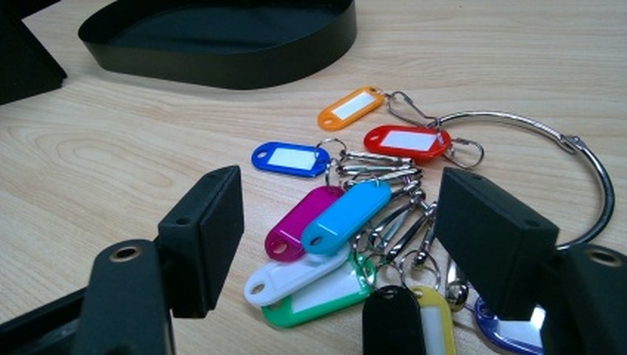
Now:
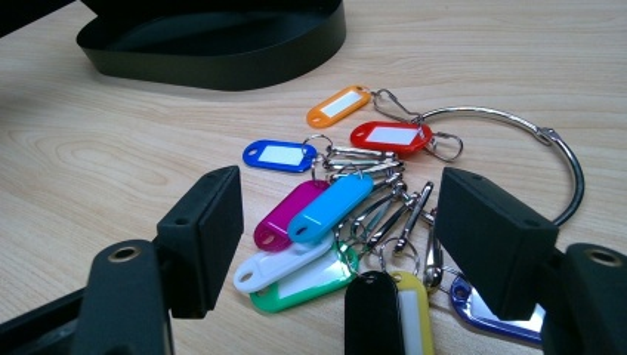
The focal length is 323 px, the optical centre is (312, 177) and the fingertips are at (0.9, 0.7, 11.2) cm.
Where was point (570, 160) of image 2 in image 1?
[598, 170]
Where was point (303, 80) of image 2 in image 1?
[313, 80]
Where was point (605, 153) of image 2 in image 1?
out of view
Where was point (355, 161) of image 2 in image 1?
[370, 167]
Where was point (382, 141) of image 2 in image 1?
[398, 146]
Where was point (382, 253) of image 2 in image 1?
[402, 267]
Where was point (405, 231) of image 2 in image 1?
[426, 243]
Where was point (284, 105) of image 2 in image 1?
[294, 106]
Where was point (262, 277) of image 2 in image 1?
[275, 289]
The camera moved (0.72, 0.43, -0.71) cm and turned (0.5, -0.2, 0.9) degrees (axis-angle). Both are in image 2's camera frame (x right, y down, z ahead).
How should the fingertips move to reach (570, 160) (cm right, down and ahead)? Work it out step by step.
Same point in image 1: (598, 170)
Lens distortion: small
Corrected for the turn = (598, 170) rotated by (-0.5, 0.2, -0.9) degrees = (600, 168)
Parallax in x = 600 − 570 = 30 px
Pixels from centre = 600 − 312 = 288 px
Depth = (focal length × move right − pixels from centre × move ahead) / parallax = (323 × 0.72 − 288 × (-0.71)) / 30 = (232.56 − (-204.48)) / 30 = 437.04 / 30 = 14.6 cm
Right of the camera = (x − centre x) × depth / focal length = (570 − 312) × 14.6 / 323 = 11.7 cm
Down from the camera = (y − centre y) × depth / focal length = (160 − 177) × 14.6 / 323 = -0.8 cm
Offset = (right, down, depth) − fingertips = (11.7, -0.8, 14.6) − (0.9, 0.7, 11.2) = (10.8, -1.5, 3.4) cm
Would the fingertips close on that exact spot? no
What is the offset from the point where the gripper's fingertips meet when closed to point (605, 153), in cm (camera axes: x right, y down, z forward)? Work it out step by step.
Same point in image 1: out of view, so can't triangulate
Depth ≈ 15.3 cm
Right of the camera = (x − centre x) × depth / focal length = (605 − 312) × 15.3 / 323 = 13.9 cm
Down from the camera = (y − centre y) × depth / focal length = (153 − 177) × 15.3 / 323 = -1.1 cm
Offset = (right, down, depth) − fingertips = (13.9, -1.1, 15.3) − (0.9, 0.7, 11.2) = (13.0, -1.8, 4.1) cm
Would the fingertips close on that exact spot? no
